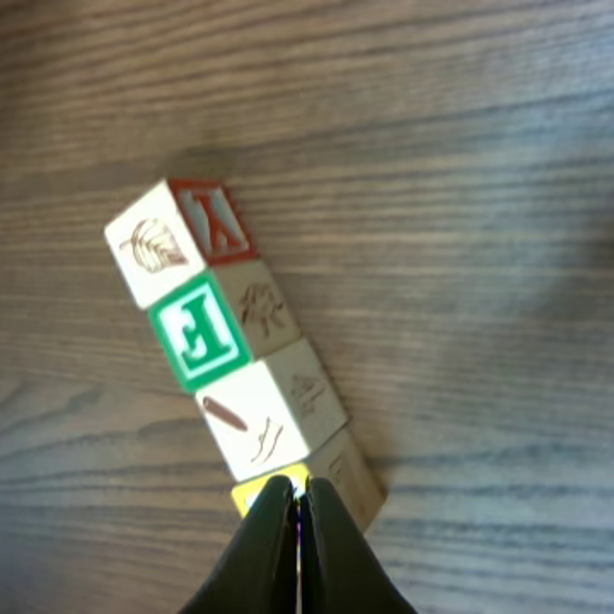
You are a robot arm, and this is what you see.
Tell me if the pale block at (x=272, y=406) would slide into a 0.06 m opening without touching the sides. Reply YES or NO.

YES

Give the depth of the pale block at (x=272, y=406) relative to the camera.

about 15.6 cm

